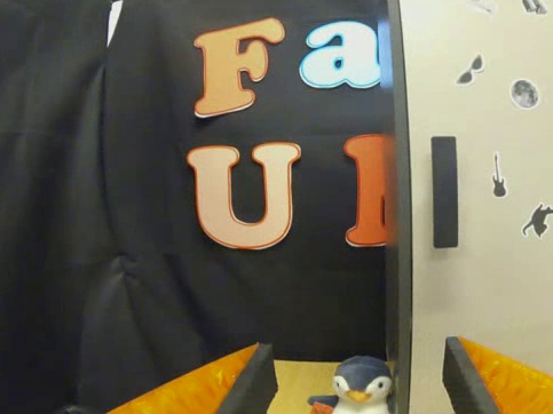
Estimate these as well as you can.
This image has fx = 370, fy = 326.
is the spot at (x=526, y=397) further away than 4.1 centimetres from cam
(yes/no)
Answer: Yes
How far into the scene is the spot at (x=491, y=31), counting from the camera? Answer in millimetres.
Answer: 391 millimetres
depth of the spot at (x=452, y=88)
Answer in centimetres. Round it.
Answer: 42 centimetres
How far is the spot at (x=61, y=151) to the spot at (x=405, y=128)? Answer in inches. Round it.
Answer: 36 inches
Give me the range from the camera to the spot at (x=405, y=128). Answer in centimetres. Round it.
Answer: 44 centimetres
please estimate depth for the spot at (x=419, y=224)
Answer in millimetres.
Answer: 443 millimetres
